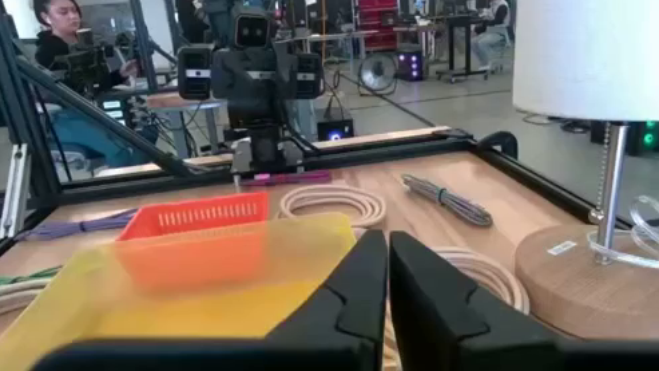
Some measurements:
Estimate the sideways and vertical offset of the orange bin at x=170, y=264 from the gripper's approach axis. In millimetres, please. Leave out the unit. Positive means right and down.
[-187, 176]
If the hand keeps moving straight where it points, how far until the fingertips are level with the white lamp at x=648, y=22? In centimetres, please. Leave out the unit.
17.1
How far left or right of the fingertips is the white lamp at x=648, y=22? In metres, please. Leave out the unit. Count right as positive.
0.164
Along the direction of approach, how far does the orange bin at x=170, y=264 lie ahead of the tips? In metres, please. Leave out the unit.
0.274
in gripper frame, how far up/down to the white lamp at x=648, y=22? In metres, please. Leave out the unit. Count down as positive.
-0.051
